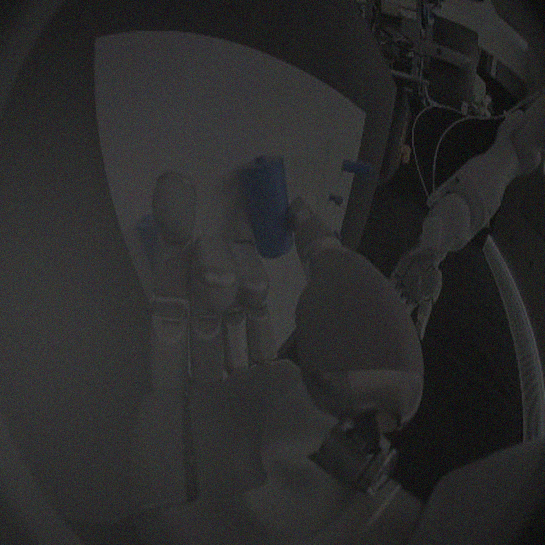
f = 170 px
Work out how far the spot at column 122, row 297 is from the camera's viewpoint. 9.1 cm
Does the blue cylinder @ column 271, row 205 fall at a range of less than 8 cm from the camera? no
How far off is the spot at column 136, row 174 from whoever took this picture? 7.1 cm
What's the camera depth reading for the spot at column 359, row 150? 29.2 cm
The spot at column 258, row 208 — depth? 12.2 cm
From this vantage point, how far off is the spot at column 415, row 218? 194.2 cm
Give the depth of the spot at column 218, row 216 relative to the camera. 12.8 cm
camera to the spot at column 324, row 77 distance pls 14.0 cm
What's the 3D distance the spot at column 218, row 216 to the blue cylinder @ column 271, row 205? 4.2 cm
